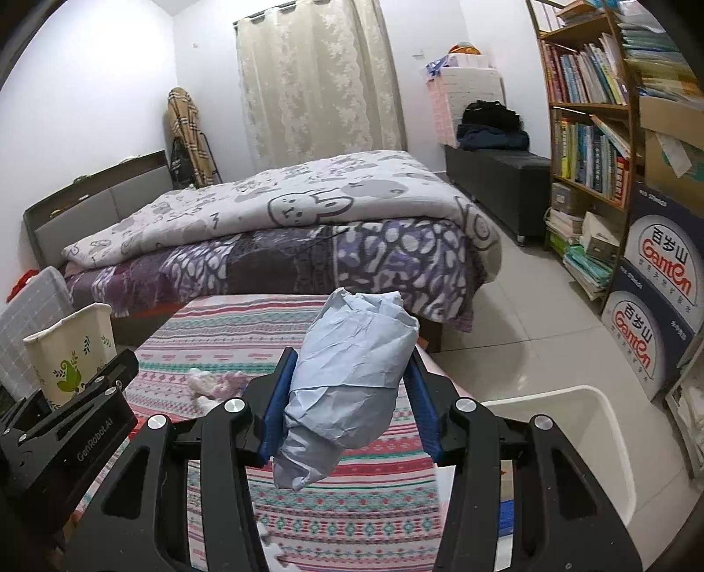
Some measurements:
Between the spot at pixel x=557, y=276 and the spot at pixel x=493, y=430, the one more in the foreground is the spot at pixel x=493, y=430.
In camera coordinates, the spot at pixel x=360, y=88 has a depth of 193.7 cm.
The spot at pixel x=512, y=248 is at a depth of 108.2 cm.
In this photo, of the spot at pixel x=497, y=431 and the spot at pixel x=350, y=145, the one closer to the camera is the spot at pixel x=497, y=431.
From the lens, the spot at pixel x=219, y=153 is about 233.6 cm away.
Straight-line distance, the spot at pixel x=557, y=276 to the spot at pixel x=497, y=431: 110.3 cm.
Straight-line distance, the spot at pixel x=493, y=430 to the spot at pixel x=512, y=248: 125.5 cm.
